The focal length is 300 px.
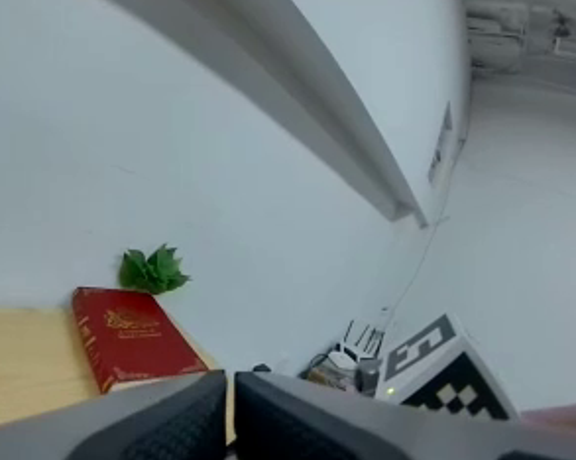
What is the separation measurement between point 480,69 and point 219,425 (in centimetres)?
358.1

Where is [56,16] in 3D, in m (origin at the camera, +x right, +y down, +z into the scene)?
(-0.358, -0.353, 0.323)

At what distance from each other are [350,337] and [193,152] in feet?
6.380

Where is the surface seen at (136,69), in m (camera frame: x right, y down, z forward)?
(-0.276, -0.308, 0.471)

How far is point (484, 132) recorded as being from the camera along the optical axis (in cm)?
263.4

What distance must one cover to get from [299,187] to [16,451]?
1.037 m

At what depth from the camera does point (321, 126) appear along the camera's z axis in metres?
1.040

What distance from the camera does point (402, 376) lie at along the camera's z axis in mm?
163

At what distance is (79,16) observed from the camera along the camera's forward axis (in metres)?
0.353

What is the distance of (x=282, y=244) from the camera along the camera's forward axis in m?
1.087

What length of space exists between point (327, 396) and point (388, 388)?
0.313ft

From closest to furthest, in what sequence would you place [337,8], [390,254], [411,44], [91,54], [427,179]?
1. [91,54]
2. [337,8]
3. [411,44]
4. [427,179]
5. [390,254]

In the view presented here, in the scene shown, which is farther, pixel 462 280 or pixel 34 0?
pixel 462 280

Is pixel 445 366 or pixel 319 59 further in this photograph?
pixel 319 59

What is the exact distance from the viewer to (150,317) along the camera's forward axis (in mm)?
543

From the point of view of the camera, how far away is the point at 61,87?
37.7cm

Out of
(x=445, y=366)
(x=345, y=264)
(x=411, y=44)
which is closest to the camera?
(x=445, y=366)

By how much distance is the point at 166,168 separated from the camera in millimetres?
601

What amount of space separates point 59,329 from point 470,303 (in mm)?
2806

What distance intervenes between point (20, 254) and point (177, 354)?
1.133ft

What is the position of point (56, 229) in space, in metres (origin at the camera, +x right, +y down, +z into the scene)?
(-0.426, -0.001, 0.446)

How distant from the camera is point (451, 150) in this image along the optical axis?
243.0cm
